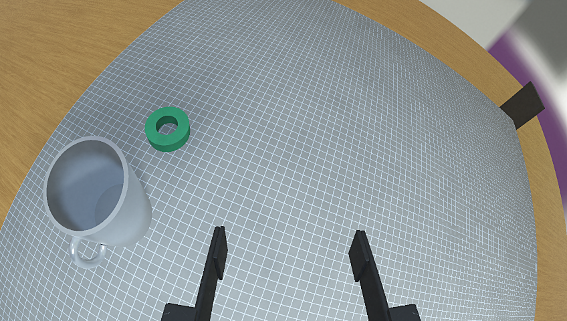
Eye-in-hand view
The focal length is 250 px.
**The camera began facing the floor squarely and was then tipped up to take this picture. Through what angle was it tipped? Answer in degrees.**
30

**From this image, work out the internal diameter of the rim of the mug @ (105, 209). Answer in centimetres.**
8.7

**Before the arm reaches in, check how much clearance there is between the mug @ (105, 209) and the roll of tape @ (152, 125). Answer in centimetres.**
5.6

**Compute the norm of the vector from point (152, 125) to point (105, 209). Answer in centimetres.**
13.0

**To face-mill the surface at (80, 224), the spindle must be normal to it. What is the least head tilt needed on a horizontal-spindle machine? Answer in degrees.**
3

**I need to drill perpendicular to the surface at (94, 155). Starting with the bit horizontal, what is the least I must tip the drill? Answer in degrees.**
2

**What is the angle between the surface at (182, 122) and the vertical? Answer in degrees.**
90

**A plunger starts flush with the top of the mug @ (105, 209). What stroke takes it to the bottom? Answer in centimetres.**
10.5

